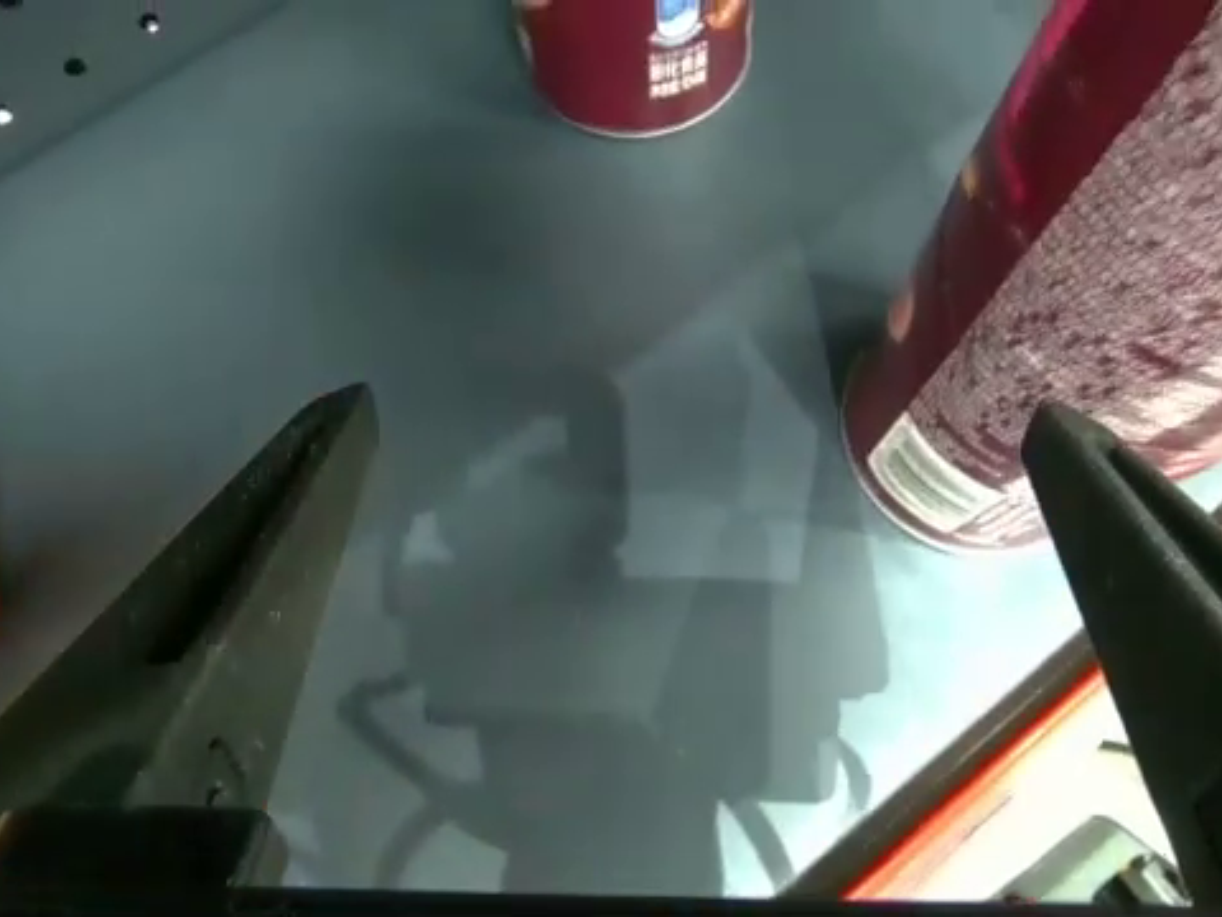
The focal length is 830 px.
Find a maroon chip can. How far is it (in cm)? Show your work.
Position in the image: (637, 59)
Opposite edges: (533, 68), (744, 68)
Size in pixels = 744 - 533 = 211 px
Real size ~ 6.0 cm
Distance = focal length * real size / size in pixels = 830 * 6.0 / 211 = 23.6 cm
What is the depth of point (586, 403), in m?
0.221
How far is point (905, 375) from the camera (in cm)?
16.5
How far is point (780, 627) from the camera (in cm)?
20.2
